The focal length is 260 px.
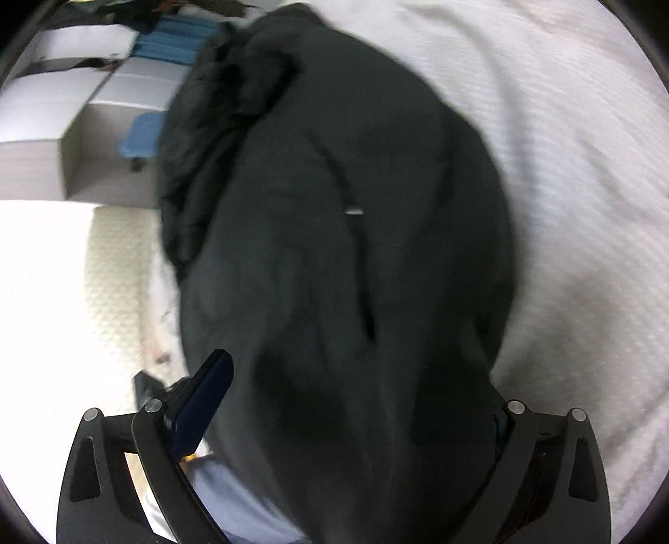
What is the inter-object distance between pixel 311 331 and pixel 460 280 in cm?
8.2

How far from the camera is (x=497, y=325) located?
0.305 feet

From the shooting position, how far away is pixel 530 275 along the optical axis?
88 mm

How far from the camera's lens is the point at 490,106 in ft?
0.290

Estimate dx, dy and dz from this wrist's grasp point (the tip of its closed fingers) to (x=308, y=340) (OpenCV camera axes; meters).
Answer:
(-0.014, -0.003, 0.009)

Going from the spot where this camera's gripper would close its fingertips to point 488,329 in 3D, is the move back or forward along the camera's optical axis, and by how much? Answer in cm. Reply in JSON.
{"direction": "back", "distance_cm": 3.7}

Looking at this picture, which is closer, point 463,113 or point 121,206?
point 463,113

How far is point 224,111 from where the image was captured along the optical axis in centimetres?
17.9

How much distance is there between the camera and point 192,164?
0.227 m

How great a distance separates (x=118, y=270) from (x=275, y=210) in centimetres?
130.5

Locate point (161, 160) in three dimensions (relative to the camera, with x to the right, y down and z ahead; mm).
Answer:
(-231, -161, 264)

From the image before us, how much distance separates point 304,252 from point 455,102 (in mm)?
126

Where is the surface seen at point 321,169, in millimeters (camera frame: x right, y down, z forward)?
(-7, -69, 152)

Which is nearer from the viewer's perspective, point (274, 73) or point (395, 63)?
point (395, 63)

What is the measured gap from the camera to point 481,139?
0.095m

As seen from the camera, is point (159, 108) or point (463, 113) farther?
point (159, 108)

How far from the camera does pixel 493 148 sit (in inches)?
3.65

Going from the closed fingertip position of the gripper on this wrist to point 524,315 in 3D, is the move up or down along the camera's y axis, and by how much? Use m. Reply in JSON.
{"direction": "up", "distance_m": 0.021}

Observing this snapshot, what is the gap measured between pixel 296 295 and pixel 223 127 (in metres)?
0.172

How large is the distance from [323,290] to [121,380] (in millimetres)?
1258

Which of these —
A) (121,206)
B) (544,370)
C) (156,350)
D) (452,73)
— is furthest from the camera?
(121,206)

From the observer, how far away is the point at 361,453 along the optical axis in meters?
0.102

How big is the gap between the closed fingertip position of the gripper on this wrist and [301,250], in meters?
0.062

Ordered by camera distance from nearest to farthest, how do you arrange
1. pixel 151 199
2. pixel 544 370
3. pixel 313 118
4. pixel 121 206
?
1. pixel 544 370
2. pixel 313 118
3. pixel 121 206
4. pixel 151 199

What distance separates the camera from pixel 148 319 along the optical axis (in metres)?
1.011

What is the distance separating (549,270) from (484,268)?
0.110ft

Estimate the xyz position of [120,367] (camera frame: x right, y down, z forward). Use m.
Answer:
(-0.980, 0.404, 0.836)
